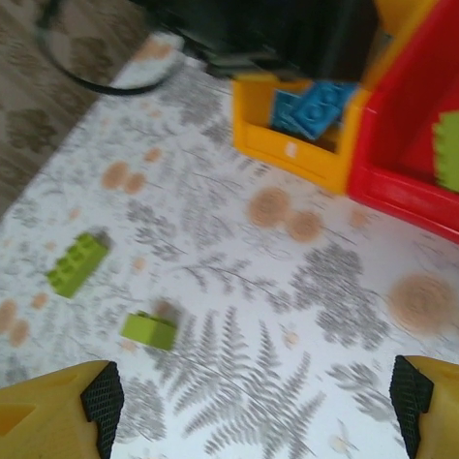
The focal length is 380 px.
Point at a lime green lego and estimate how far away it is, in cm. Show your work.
Pixel: (81, 259)
Opposite edges: (54, 290), (97, 241)
Size in the image = √((97 − 54)² + (290 − 241)²) = 65 px
Real size ≈ 6.5 cm
Distance from the camera = focal length × real size ÷ size in the image = 380 × 6.5 ÷ 65 = 38.0 cm
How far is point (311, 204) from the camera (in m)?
0.32
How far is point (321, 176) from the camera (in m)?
0.29
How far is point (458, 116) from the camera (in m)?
0.26
